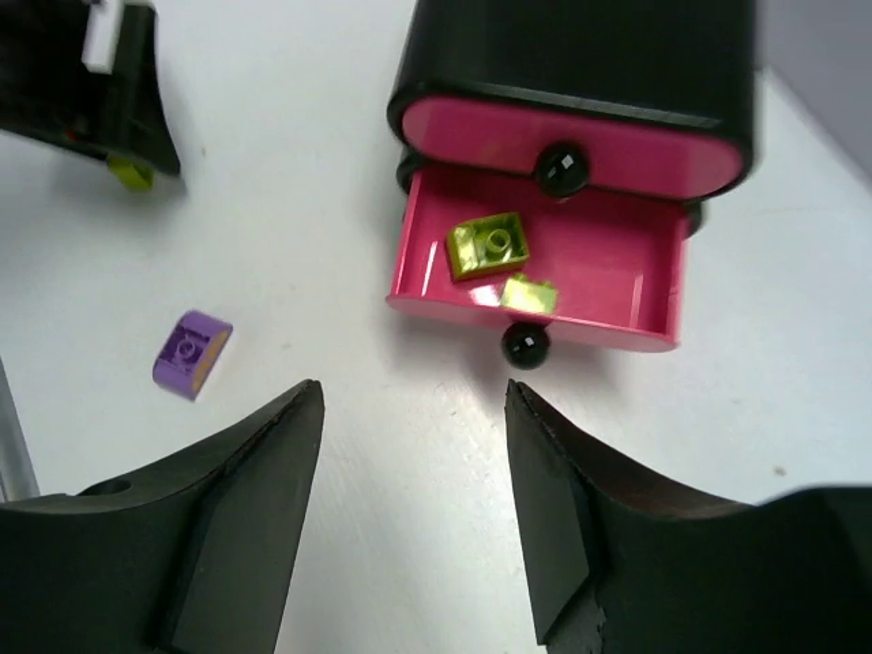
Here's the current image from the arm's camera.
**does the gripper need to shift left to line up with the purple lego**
Yep.

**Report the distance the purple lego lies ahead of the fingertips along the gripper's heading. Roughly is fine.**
Around 165 millimeters.

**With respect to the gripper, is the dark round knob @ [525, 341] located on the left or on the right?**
Right.

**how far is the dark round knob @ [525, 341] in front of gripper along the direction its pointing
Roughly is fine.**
Around 115 millimeters.

